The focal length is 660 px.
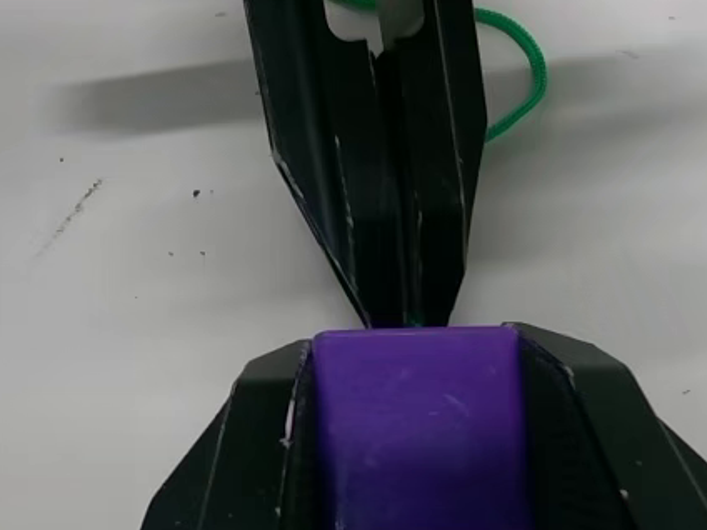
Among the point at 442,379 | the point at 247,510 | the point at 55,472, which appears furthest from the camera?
the point at 55,472

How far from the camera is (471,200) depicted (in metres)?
0.100

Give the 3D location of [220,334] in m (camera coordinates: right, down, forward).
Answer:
(-0.025, 0.013, 0.122)

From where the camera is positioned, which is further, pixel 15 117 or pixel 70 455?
pixel 15 117

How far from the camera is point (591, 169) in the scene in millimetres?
141

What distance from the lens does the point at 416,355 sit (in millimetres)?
86

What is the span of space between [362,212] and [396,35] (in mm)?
32

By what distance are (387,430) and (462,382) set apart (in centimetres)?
1.2

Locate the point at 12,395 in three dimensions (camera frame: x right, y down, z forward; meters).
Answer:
(-0.062, 0.024, 0.116)

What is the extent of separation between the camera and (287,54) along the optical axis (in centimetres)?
10.0

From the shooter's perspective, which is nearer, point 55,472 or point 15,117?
point 55,472

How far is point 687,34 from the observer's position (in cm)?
16.5

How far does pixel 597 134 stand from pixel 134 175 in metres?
0.102

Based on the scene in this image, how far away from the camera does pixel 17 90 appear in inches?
6.05

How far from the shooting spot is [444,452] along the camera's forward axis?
0.080 metres

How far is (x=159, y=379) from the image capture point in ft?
0.386
